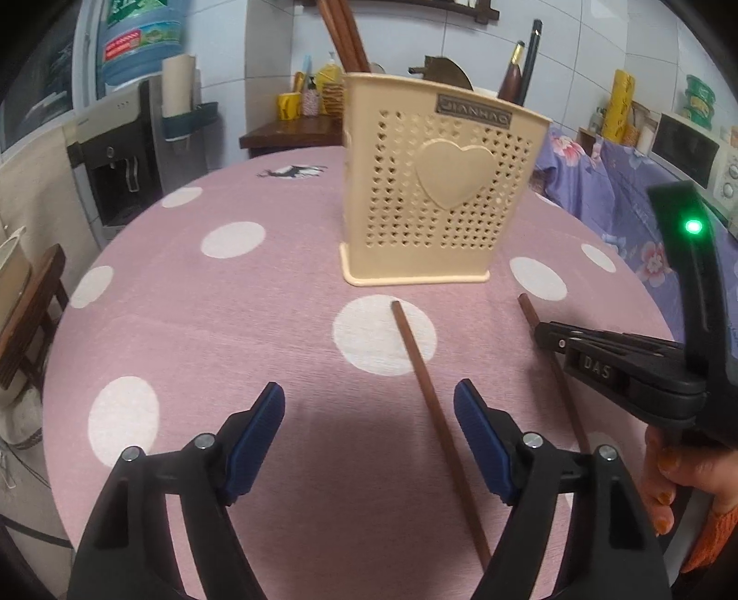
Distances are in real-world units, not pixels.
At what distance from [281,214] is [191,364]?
0.658 ft

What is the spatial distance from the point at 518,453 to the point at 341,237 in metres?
0.244

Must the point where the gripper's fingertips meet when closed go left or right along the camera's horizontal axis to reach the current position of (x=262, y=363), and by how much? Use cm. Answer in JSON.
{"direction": "left", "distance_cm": 6.7}

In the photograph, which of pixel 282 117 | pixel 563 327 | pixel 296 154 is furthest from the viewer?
pixel 282 117

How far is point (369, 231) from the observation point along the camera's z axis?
190 millimetres

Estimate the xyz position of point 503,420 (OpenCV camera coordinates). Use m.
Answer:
(0.045, 0.037, 0.082)

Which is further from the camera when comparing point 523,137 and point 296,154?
point 296,154

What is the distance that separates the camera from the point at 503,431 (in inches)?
3.02

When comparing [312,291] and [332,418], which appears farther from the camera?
[312,291]

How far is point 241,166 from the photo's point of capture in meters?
0.426

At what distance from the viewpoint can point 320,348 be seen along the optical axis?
0.590 ft

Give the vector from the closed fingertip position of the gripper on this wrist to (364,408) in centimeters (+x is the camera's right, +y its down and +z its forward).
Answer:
(-0.3, 2.1, 2.3)

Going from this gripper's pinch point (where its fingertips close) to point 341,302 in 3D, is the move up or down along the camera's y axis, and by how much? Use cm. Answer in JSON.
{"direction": "up", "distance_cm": 4.1}

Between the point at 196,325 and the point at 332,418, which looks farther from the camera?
the point at 196,325

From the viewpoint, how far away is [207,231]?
0.269 m

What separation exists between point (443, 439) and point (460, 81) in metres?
0.247

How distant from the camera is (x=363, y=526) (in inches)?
4.23

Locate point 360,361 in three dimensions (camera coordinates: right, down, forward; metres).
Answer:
(-0.005, 0.032, 0.175)

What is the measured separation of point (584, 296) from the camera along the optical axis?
0.812 ft

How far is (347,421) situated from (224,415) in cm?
7.2

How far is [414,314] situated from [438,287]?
41mm

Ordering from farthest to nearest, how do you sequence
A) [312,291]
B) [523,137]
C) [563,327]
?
[312,291] > [563,327] > [523,137]

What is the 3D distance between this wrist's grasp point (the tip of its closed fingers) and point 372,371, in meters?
0.040

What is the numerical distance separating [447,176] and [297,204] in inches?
8.38

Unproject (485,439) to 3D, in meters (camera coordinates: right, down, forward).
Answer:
(0.037, 0.042, 0.079)

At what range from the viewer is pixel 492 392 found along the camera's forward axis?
0.165m

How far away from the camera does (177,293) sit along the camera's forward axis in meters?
0.202
